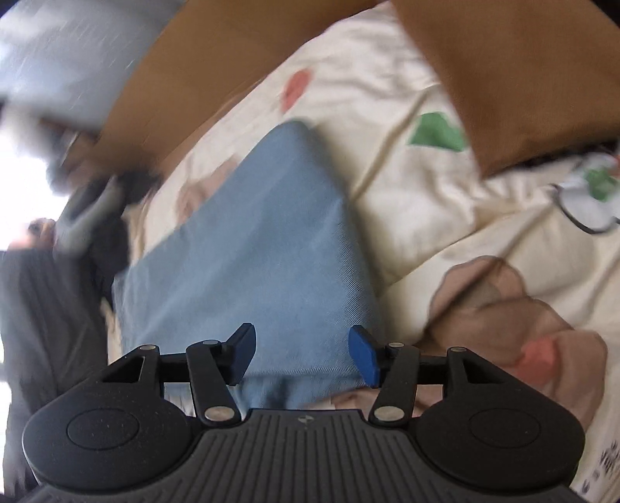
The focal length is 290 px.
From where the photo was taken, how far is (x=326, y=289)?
216mm

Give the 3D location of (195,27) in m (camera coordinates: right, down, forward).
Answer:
(-0.189, -0.401, 0.344)

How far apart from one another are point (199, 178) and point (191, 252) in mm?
181

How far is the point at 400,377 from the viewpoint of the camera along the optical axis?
7.3cm

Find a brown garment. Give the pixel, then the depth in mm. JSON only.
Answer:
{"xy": [515, 74], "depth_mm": 126}

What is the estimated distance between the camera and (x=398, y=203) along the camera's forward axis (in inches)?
9.03

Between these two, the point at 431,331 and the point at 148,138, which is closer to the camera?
the point at 431,331

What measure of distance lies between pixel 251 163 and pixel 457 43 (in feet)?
0.840

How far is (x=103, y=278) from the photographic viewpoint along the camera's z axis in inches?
25.20

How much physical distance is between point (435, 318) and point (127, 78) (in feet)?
2.397

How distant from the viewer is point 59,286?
643 mm

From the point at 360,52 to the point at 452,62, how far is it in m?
0.193

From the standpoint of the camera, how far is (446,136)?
21.6 centimetres

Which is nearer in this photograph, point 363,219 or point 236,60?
point 363,219

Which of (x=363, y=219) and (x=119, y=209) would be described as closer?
(x=363, y=219)

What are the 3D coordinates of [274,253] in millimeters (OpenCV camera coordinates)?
(-31, -9, 276)

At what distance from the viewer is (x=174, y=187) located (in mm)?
549

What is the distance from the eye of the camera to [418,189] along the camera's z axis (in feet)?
0.716
